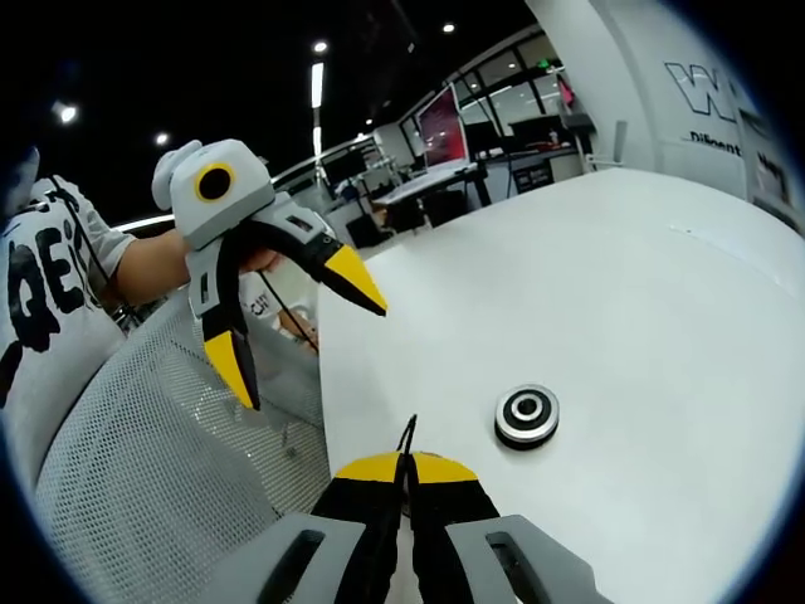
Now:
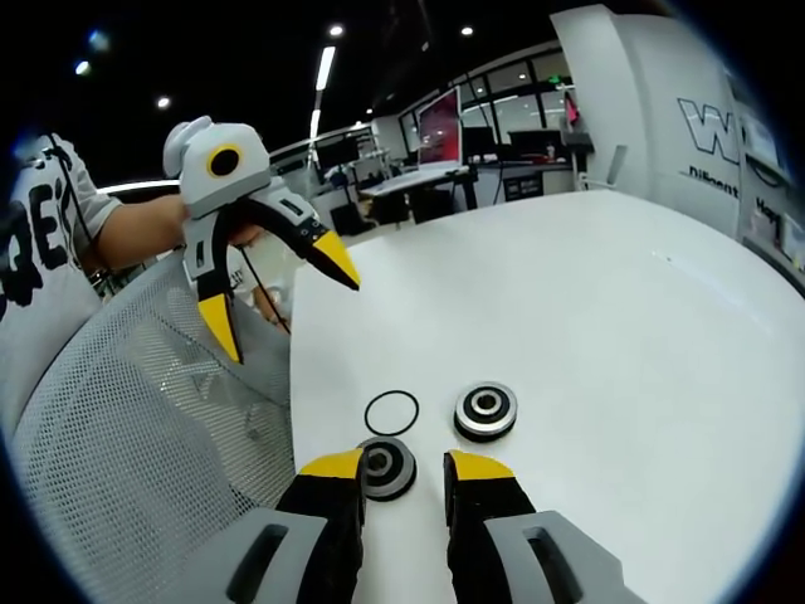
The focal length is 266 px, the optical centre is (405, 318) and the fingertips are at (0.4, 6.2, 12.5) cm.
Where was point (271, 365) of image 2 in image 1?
[302, 385]
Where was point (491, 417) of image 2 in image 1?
[533, 422]
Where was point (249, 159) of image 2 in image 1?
[243, 177]
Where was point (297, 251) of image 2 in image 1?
[310, 272]
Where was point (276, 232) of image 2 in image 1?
[286, 253]
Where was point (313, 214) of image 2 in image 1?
[325, 229]
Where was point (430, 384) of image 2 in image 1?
[465, 394]
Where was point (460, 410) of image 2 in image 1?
[501, 418]
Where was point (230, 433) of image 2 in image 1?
[268, 452]
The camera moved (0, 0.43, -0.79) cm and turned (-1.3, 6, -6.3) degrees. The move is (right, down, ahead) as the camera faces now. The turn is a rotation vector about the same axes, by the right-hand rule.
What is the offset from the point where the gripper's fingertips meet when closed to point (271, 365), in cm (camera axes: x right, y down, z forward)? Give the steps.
Match in image 1: (302, 385)
Lens distortion: too large to triangulate
Depth by eye ≈ 26.6 cm
Right of the camera ≈ -15.0 cm
Down from the camera ≈ 5.2 cm
Offset = (right, down, depth) - fingertips = (-15.0, 5.2, 26.6) - (0.4, 6.2, 12.5) = (-15.4, -1.0, 14.1) cm
Would closing now pinch that exact spot? no
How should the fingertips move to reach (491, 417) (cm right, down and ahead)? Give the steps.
Match in image 1: (533, 422)
Lens distortion: too large to triangulate
Depth by eye ≈ 15.2 cm
Right of the camera ≈ 5.3 cm
Down from the camera ≈ 6.1 cm
Offset = (right, down, depth) - fingertips = (5.3, 6.1, 15.2) - (0.4, 6.2, 12.5) = (4.9, -0.1, 2.7) cm
Would closing now pinch that exact spot? no
